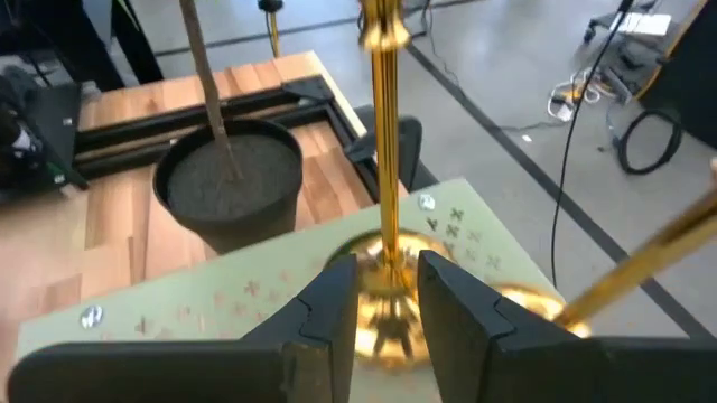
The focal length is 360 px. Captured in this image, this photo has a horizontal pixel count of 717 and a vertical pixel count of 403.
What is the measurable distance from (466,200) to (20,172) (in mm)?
462

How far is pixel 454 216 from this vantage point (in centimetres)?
19.6

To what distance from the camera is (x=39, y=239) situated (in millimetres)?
367

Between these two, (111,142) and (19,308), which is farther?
(111,142)

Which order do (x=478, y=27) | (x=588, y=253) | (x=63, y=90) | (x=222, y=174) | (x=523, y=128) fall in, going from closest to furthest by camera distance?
(x=222, y=174) < (x=63, y=90) < (x=588, y=253) < (x=523, y=128) < (x=478, y=27)

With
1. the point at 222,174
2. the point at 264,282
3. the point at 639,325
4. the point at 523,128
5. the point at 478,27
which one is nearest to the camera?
the point at 264,282

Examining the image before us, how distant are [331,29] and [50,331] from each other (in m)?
2.592

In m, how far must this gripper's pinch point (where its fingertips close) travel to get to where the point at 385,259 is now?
0.034

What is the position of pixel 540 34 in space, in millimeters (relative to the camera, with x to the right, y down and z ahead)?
(1234, -1132, 2399)

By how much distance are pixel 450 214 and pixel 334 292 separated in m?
0.134

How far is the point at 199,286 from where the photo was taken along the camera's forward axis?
17.0 cm

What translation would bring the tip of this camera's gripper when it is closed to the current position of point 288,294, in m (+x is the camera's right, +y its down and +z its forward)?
(-0.041, 0.024, 0.059)

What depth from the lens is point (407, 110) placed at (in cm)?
188.4

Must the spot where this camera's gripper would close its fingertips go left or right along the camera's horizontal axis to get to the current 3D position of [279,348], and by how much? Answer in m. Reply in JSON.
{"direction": "left", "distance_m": 0.018}

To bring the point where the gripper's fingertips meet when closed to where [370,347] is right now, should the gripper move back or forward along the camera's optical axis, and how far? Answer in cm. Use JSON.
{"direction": "forward", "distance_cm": 3.6}

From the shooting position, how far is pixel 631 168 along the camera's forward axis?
5.098ft

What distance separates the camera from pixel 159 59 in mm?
2201

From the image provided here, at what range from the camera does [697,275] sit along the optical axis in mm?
1287

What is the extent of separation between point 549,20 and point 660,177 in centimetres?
150.9

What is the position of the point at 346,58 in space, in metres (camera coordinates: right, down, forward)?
(-0.052, -0.882, 2.200)

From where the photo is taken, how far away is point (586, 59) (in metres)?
2.188

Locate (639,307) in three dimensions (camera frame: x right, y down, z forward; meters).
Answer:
(0.960, 0.349, 1.216)

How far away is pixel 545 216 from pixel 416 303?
58.81 inches

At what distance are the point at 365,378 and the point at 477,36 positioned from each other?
104.55 inches

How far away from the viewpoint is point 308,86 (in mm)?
500

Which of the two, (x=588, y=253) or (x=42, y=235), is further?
(x=588, y=253)

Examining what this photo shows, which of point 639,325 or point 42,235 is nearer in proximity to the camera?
point 42,235
